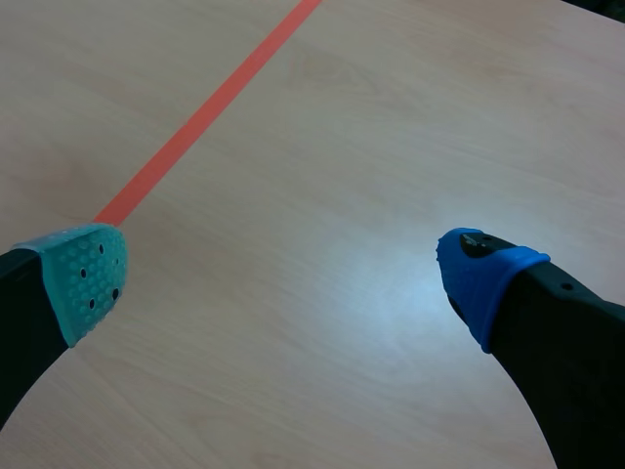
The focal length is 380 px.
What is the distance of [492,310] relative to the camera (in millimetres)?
90

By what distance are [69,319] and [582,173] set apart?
1.419 ft

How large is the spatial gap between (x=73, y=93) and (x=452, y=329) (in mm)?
401

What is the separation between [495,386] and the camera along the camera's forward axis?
0.274 meters

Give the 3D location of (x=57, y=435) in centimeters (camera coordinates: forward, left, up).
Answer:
(23.8, 16.5, -12.8)

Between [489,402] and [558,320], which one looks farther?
[489,402]

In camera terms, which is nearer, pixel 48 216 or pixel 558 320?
pixel 558 320

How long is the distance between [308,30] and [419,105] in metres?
0.155

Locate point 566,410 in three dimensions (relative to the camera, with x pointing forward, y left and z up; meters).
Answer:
(0.071, -0.047, -0.034)

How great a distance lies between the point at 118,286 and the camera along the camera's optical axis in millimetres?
103

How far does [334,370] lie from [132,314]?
0.151 m

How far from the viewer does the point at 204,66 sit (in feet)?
1.278

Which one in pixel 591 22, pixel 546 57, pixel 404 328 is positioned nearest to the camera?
pixel 404 328

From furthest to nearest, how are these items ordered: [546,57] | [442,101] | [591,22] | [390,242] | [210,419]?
[591,22] → [546,57] → [442,101] → [390,242] → [210,419]

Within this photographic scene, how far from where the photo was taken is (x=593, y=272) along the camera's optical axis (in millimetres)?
323

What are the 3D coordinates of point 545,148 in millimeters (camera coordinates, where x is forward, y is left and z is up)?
(381, -229, 85)

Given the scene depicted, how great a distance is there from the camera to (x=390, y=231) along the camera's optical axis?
12.74 inches

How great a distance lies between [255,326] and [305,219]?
9.7cm

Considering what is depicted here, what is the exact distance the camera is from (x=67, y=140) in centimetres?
33.6

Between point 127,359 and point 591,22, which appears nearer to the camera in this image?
point 127,359

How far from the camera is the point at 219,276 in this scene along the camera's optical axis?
11.55 inches

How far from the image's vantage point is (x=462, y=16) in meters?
0.466
